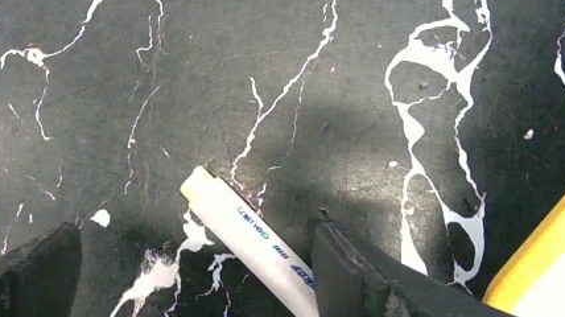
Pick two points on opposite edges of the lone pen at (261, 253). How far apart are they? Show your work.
Real size ~ 1.3 cm
Edge pixels: (248, 267), (279, 237)
Apparent size = sqrt((279 - 248)**2 + (267 - 237)**2) = 43 px
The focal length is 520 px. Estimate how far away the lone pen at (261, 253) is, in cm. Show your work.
Distance = focal length * real size / apparent size = 520 * 1.3 / 43 = 15.7 cm
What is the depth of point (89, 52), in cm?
16.9
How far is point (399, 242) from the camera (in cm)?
15.4
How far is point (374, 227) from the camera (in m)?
0.155
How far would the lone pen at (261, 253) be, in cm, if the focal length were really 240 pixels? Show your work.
Distance = focal length * real size / apparent size = 240 * 1.3 / 43 = 7.3 cm
